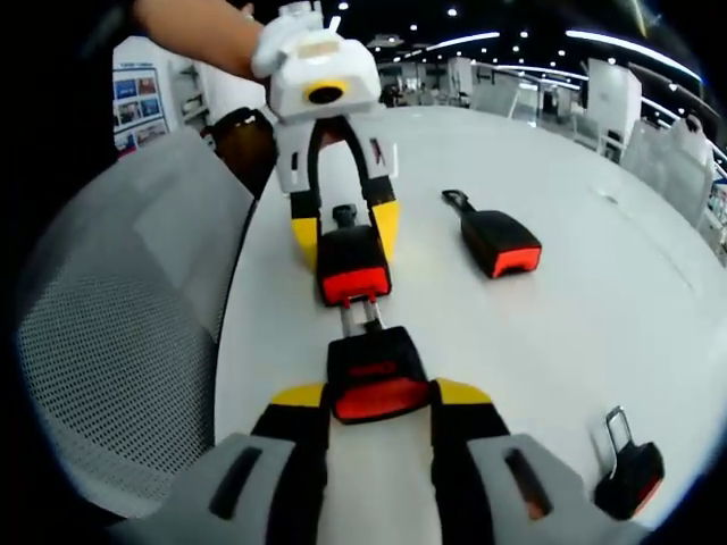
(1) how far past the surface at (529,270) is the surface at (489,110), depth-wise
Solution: 95.0 cm
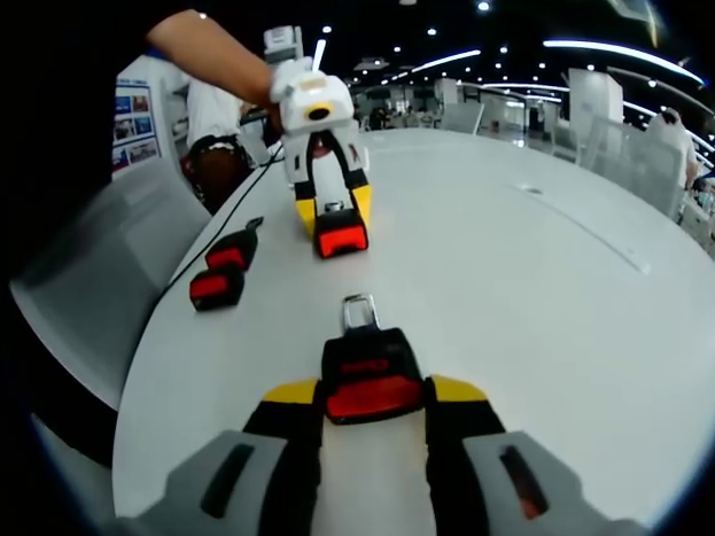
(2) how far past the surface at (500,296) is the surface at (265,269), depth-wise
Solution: 7.9 cm
